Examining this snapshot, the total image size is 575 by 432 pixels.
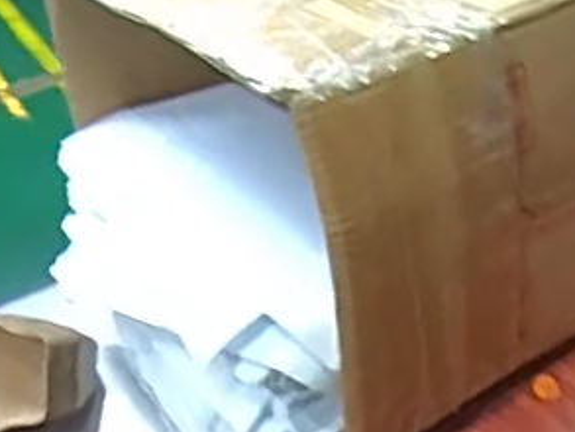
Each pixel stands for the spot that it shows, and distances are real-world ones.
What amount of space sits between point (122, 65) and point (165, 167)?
93 mm

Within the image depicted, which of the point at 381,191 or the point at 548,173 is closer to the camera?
the point at 381,191

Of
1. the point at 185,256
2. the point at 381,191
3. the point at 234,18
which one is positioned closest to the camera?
the point at 381,191

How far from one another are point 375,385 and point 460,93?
0.19 meters

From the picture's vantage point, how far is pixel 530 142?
70.3 cm

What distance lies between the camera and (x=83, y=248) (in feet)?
3.15

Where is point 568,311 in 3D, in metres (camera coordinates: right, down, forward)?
(0.208, 0.070, 0.808)

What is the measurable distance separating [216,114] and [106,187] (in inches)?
4.45

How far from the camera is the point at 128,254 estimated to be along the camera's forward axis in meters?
0.94

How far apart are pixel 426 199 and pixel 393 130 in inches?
1.93

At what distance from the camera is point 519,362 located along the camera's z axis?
79.4 cm

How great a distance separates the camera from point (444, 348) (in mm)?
724

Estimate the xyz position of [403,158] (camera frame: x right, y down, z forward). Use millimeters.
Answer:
(68, -34, 643)

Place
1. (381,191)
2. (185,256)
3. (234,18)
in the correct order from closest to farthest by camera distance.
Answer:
1. (381,191)
2. (234,18)
3. (185,256)

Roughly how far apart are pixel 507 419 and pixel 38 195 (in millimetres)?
610

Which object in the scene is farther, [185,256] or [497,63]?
[185,256]

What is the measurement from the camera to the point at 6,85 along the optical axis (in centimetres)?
131.0

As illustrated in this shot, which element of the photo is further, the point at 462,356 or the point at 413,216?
the point at 462,356

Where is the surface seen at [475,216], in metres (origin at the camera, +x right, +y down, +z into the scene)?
(0.119, 0.001, 0.690)

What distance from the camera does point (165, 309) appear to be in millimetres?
926

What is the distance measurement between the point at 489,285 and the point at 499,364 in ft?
0.26

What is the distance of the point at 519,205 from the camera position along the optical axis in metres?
0.72

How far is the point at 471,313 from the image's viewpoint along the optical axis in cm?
72.6
